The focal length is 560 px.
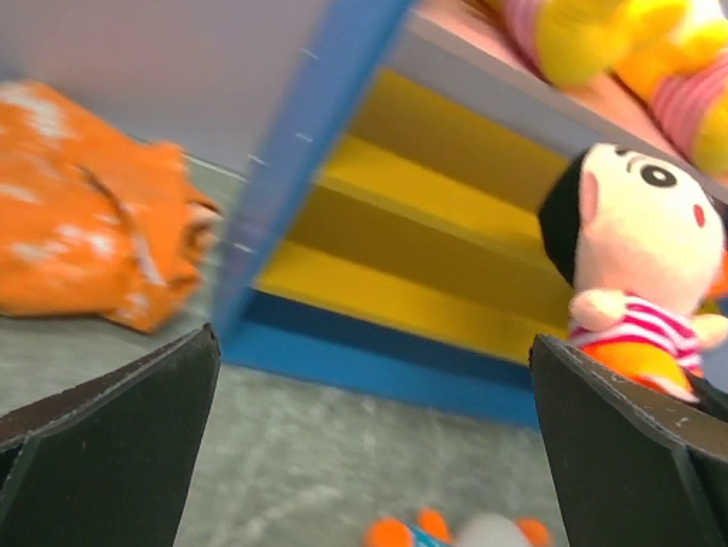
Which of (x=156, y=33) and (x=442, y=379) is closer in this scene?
(x=156, y=33)

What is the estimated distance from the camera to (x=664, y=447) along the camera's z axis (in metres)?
0.073

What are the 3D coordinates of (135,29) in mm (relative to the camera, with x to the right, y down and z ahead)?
(-251, -268, 622)

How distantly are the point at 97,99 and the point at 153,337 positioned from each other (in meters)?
0.320

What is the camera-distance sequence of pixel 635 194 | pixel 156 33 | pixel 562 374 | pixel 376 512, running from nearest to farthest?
pixel 562 374 < pixel 635 194 < pixel 376 512 < pixel 156 33

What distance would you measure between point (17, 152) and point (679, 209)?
1.930ft

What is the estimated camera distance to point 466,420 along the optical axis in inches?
27.29

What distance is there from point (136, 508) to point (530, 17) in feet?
1.072

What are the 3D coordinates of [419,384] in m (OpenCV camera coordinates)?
(0.070, 0.137, 0.680)

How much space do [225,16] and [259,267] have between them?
1.025 feet

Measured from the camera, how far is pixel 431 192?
0.454m

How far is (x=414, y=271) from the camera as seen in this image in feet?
1.951

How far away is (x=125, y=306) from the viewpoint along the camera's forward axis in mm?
523

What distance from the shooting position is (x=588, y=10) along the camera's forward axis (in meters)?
0.304

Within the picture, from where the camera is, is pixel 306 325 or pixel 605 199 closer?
pixel 605 199

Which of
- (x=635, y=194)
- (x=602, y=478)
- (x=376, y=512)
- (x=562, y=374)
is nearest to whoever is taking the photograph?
(x=602, y=478)

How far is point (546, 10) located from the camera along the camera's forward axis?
12.33 inches

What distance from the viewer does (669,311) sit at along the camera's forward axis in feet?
0.980

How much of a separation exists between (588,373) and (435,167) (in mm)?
390

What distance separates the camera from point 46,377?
49.7cm

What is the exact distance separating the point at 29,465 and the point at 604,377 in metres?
0.097

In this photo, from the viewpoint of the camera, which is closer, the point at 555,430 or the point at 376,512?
the point at 555,430

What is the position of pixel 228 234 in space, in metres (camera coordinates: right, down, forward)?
(-0.149, -0.043, 0.624)
